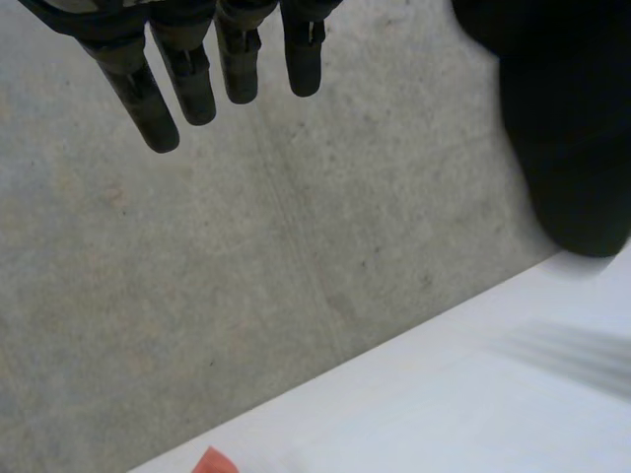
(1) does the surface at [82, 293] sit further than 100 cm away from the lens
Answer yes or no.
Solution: no
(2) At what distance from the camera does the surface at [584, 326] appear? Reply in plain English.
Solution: The z-distance from the camera to the surface at [584, 326] is 52.6 cm.
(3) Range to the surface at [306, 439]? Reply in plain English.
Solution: The camera's distance to the surface at [306, 439] comes out to 50.5 cm.
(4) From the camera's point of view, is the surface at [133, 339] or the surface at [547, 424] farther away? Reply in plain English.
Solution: In this photo, of the surface at [547, 424] and the surface at [133, 339], the more distant one is the surface at [133, 339].
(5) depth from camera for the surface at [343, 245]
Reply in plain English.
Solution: The surface at [343, 245] sits 70.3 cm from the camera.
